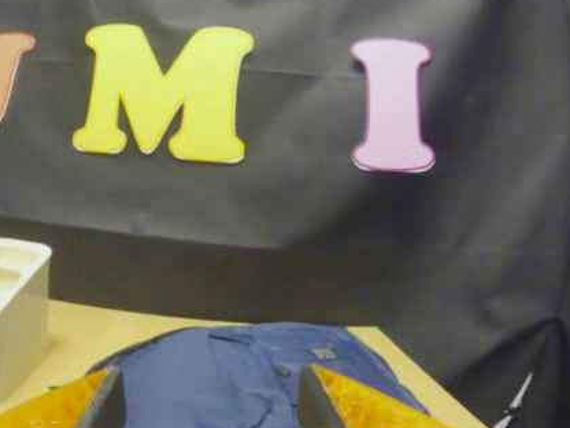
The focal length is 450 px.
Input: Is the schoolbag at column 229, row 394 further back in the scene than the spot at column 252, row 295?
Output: No.
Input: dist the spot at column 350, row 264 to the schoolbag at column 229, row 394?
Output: 20.1 in.
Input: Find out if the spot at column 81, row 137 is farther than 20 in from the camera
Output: Yes.
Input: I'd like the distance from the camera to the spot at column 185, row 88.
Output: 32.9 in.
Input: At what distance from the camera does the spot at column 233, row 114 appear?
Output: 33.2 in.
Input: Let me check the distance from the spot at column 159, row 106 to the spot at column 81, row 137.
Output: 6.9 in.
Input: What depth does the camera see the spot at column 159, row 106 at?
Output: 32.8 in.
